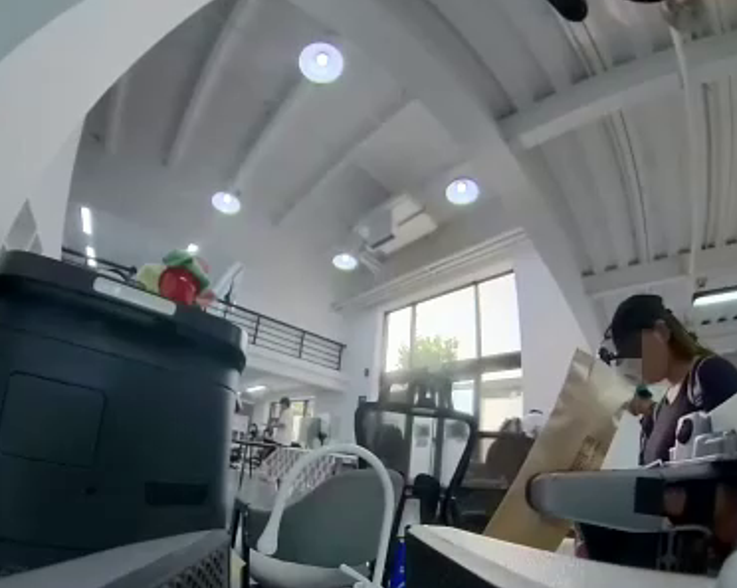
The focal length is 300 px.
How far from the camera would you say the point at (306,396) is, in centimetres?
685.3 centimetres

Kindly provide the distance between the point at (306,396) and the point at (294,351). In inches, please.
47.8 inches

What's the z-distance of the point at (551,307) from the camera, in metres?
4.769 metres

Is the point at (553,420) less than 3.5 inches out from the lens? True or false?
false

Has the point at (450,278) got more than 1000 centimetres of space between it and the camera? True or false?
false

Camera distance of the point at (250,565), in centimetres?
54.3 centimetres

